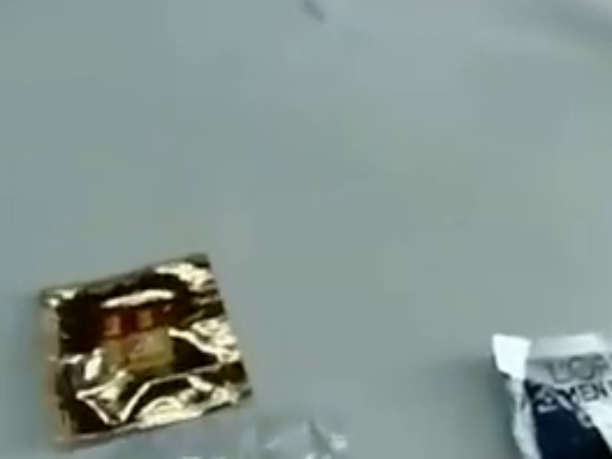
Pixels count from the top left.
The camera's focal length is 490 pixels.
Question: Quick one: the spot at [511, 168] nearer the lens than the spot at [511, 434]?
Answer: no

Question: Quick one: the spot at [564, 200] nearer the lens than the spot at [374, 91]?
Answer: yes

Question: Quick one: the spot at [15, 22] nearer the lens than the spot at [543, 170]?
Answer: no

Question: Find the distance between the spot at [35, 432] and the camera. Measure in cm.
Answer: about 12.1 centimeters

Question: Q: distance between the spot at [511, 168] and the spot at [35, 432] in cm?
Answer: about 25.0 centimeters

